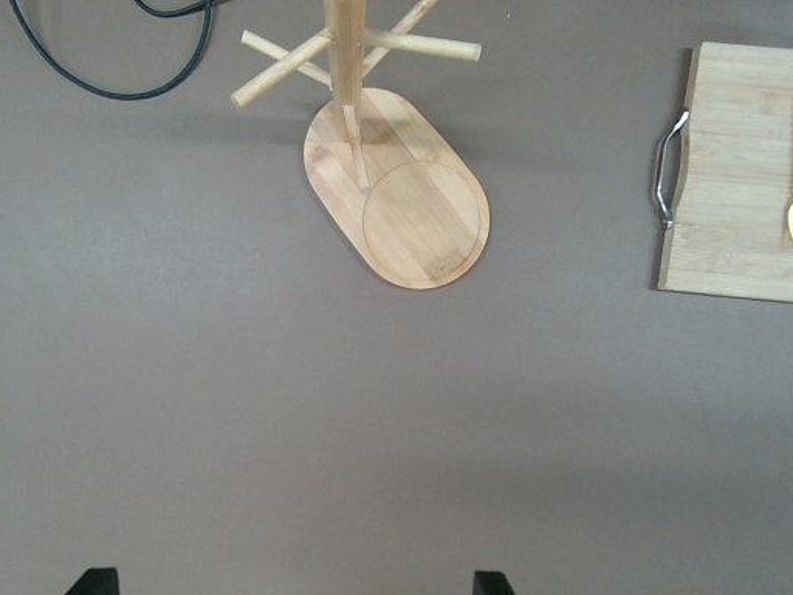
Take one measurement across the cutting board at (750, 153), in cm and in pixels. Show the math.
Physical span: about 23.8 cm
Endpoints: (740, 296), (759, 49)
Span in the image = sqrt((759 - 740)^2 + (296 - 49)^2) = 248 px
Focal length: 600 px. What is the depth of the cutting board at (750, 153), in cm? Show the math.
Distance = focal length * physical span / span in the image = 600 * 23.8 / 248 = 57.6 cm
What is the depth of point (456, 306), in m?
0.628
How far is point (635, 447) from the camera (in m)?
0.639
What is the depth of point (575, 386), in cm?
63.4
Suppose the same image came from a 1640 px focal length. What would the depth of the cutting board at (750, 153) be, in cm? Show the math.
Distance = focal length * physical span / span in the image = 1640 * 23.8 / 248 = 157.4 cm
